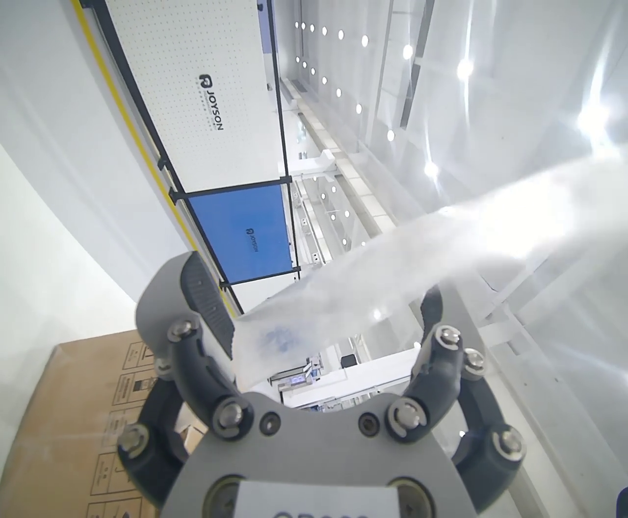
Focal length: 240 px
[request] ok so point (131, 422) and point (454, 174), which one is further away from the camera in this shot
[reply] point (454, 174)
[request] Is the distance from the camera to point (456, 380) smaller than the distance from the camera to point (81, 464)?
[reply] Yes
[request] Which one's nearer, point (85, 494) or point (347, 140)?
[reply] point (85, 494)
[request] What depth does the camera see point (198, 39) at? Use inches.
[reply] 58.8
